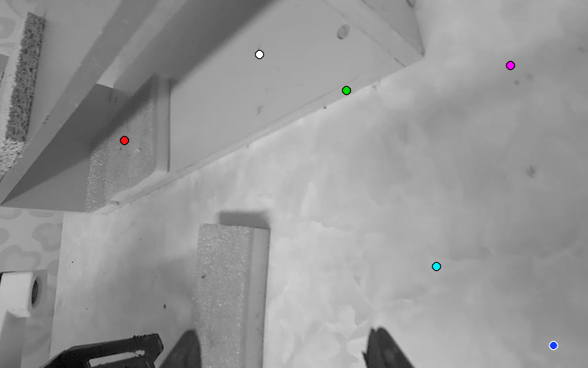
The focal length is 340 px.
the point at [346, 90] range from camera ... 8.7 inches
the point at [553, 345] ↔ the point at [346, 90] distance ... 6.2 inches
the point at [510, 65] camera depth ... 6.4 inches
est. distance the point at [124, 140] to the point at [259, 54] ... 9.2 inches
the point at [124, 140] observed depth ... 16.5 inches
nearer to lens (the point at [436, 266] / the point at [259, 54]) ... The point at [436, 266]
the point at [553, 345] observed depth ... 5.8 inches
